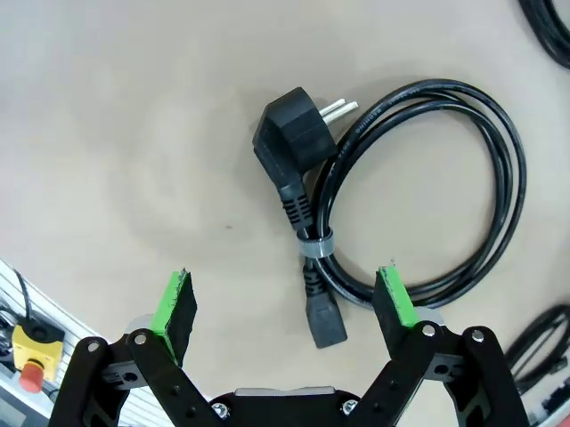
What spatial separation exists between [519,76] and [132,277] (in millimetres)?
296

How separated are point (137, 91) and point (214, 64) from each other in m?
0.044

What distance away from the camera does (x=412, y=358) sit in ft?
0.279

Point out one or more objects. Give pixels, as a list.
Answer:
- grey tie (419, 197)

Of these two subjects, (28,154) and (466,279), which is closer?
(28,154)

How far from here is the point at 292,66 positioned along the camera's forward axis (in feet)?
0.509

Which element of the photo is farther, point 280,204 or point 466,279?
point 466,279

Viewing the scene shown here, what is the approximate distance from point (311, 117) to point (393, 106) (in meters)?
0.050

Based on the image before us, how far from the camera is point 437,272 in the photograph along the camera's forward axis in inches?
8.50

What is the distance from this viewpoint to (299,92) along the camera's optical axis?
5.60 inches

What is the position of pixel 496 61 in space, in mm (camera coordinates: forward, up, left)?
(158, 101, -137)

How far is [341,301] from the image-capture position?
8.52 inches

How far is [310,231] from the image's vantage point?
17.6 cm

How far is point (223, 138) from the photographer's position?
0.167m

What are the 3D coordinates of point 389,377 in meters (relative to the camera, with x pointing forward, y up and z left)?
(0.078, -0.044, -0.029)

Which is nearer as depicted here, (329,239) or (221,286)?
(329,239)

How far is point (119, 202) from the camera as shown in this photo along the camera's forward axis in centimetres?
17.5

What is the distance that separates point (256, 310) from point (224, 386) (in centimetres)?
9.1
